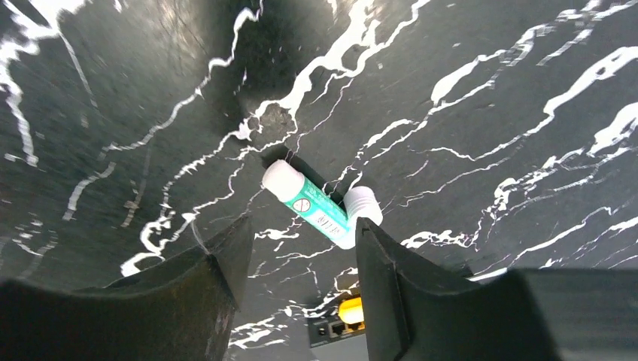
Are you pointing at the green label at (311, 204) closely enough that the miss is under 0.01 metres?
no
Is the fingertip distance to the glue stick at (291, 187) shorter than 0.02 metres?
no
